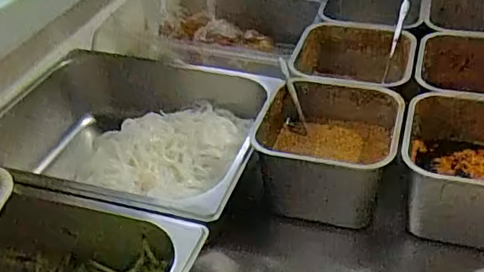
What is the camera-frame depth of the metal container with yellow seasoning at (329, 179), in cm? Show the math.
Opposite edges: (252, 143), (398, 143)
Physical size parallel to the image plane ≈ 17.4 cm
Size in the image = 398 - 252 = 146 px
Focal length ≈ 530 px
Distance = focal length × physical size / size in the image = 530 × 17.4 / 146 = 63.2 cm
